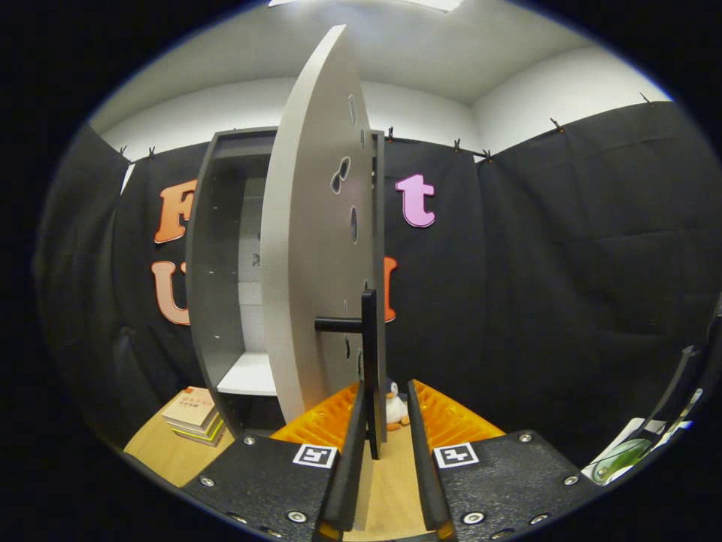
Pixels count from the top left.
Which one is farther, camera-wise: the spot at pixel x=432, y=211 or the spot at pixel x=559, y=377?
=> The spot at pixel x=432, y=211.
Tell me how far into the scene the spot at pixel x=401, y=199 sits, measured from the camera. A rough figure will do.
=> The depth is 110 cm.
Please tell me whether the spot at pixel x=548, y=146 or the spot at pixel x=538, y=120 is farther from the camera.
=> It would be the spot at pixel x=538, y=120.
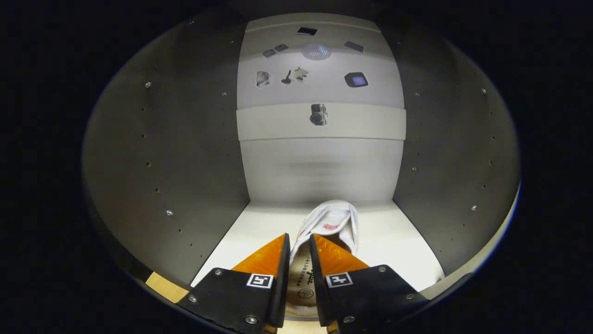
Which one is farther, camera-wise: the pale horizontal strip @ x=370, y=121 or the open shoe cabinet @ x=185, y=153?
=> The pale horizontal strip.
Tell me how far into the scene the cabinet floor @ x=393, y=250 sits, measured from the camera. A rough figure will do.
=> The depth is 17 cm.
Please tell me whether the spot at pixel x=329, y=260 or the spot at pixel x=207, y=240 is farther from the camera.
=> It would be the spot at pixel x=207, y=240.
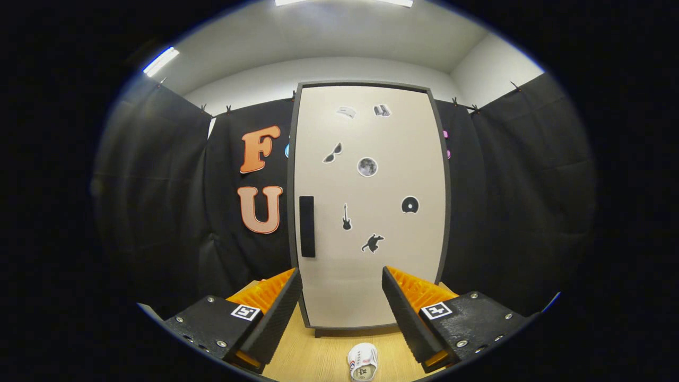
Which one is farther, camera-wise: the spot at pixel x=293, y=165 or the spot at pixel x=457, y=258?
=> The spot at pixel x=457, y=258.
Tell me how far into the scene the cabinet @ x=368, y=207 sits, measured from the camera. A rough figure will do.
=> The depth is 37 cm.
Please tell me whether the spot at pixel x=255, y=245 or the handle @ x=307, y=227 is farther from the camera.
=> It would be the spot at pixel x=255, y=245.
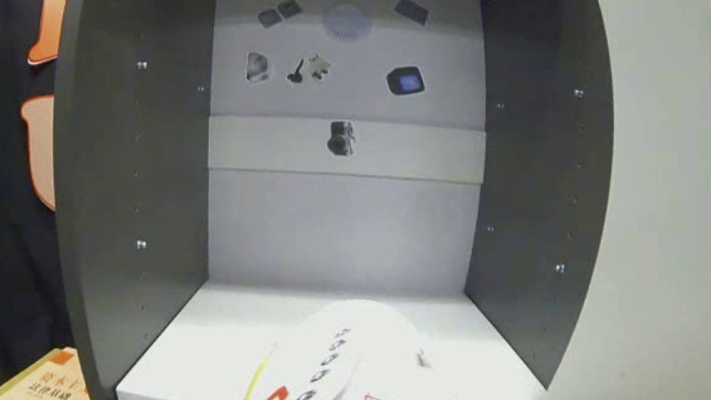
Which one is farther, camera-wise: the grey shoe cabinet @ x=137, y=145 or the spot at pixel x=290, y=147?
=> The spot at pixel x=290, y=147.
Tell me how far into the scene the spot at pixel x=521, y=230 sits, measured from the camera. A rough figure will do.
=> The depth is 39 cm.
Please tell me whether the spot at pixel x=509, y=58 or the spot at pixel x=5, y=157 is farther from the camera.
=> It would be the spot at pixel x=5, y=157.
